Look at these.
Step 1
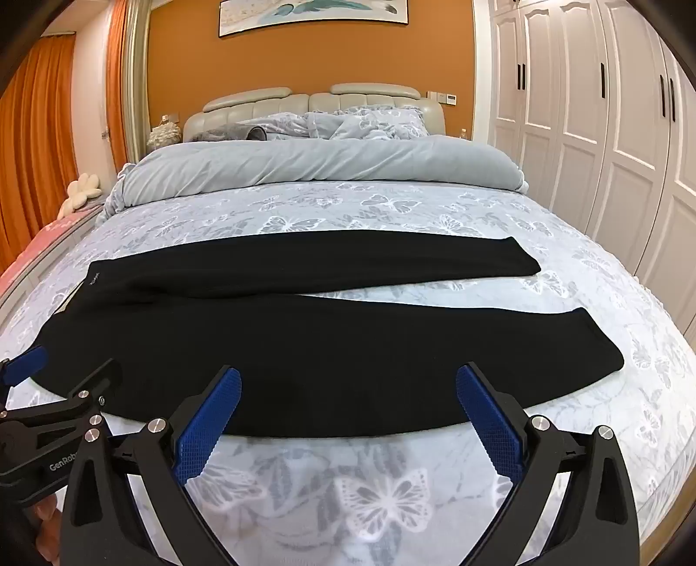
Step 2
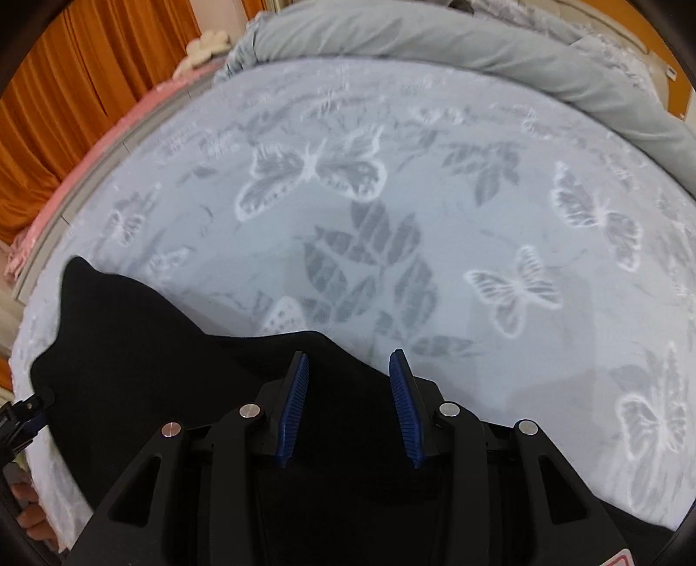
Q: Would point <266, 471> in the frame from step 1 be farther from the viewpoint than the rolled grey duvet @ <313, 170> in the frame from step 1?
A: No.
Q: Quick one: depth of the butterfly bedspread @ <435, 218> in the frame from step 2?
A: 18.3 cm or so.
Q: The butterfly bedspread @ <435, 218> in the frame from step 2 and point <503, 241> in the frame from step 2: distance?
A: It's about 5.3 cm.
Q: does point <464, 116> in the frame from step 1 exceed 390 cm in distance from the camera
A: No.
